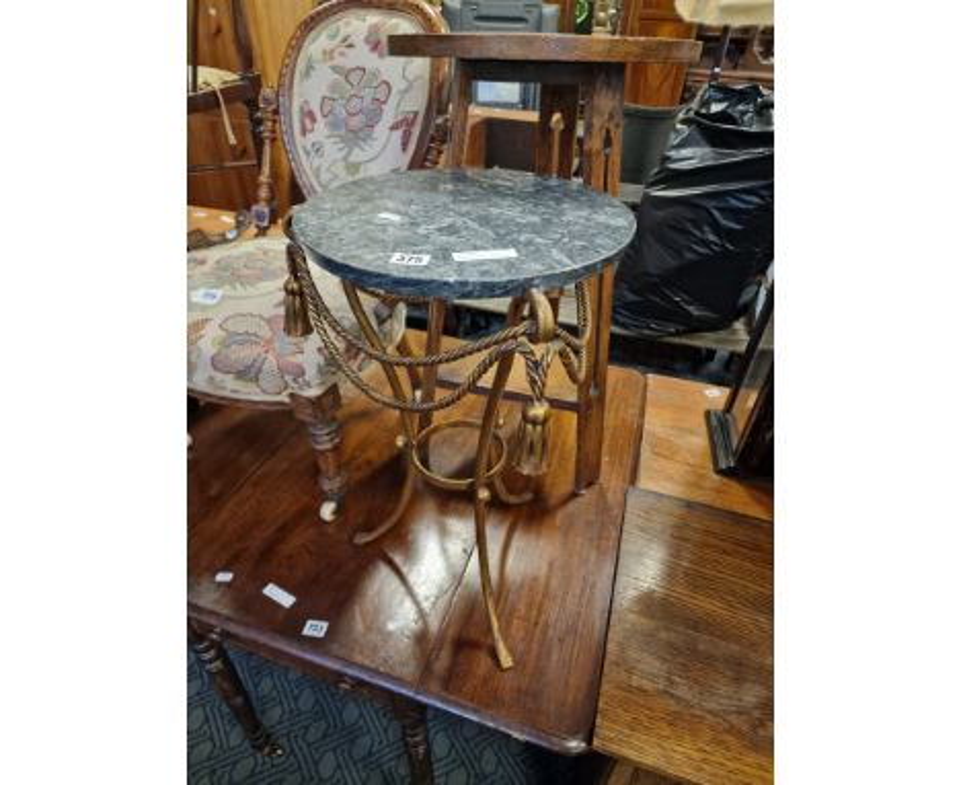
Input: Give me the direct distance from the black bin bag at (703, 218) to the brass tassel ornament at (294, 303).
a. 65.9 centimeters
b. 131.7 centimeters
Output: b.
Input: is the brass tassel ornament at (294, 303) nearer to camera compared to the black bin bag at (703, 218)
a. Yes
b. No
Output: a.
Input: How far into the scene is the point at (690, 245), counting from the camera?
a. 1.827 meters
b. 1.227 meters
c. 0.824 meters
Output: a.
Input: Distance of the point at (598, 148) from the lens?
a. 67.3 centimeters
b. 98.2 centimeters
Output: b.
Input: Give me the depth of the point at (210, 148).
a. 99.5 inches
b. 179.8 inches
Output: a.
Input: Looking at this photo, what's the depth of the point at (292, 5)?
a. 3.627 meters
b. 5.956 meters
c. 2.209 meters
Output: c.
